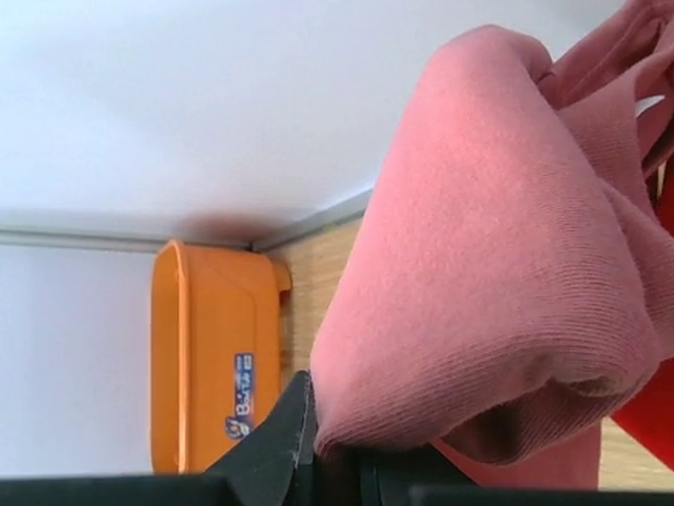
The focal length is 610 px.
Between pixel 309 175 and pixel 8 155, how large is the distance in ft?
0.949

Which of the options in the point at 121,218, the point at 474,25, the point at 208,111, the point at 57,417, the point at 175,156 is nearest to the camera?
the point at 474,25

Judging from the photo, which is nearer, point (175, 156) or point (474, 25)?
point (474, 25)

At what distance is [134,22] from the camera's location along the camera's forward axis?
342mm

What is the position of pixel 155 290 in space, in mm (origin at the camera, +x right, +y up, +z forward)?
(-313, -66, 1047)

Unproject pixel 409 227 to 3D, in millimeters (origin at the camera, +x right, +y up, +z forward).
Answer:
(15, 5, 123)

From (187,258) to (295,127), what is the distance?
38.3 centimetres

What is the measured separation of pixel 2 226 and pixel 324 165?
1.902ft

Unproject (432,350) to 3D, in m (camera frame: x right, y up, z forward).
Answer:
(0.016, -0.016, 0.099)

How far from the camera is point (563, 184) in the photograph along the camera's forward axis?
0.114m

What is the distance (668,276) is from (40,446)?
103.0 centimetres

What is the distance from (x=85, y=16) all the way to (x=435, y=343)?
1.024ft

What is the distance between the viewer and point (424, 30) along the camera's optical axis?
35.3cm

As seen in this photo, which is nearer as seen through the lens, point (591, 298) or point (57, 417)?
point (591, 298)

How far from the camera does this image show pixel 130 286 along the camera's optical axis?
104.3 cm

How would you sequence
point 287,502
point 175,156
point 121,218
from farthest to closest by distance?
point 121,218 > point 175,156 > point 287,502

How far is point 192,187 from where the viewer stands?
70.9cm

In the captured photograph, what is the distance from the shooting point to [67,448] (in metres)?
0.965

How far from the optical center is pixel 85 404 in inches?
38.85

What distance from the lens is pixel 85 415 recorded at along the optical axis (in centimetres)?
98.5

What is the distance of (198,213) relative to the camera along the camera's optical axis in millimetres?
859

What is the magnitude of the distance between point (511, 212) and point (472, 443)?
46 mm

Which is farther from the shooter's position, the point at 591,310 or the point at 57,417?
the point at 57,417
